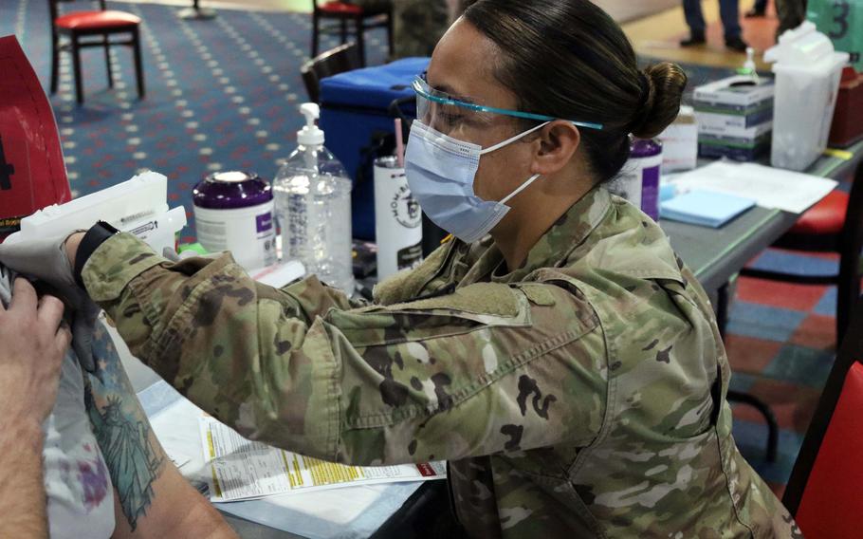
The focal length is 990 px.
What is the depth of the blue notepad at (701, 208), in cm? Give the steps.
Edge pixels: (660, 202), (741, 214)
Real size ≈ 19.9 cm
Size in pixels = √((741 - 660)² + (214 - 202)²) = 82 px
Distance from the camera = focal length × real size / size in pixels = 990 × 19.9 / 82 = 240.3 cm
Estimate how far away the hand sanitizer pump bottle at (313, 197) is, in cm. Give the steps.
Edge pixels: (314, 103), (317, 278)
Real size ≈ 34.4 cm
Size in pixels = √((317 - 314)² + (278 - 103)²) = 175 px
Distance from the camera = focal length × real size / size in pixels = 990 × 34.4 / 175 = 194.6 cm
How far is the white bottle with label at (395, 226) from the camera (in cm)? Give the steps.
Edge pixels: (392, 155), (395, 273)
Real size ≈ 23.2 cm
Size in pixels = √((395 - 392)² + (273 - 155)²) = 118 px
Distance from the camera = focal length × real size / size in pixels = 990 × 23.2 / 118 = 194.6 cm
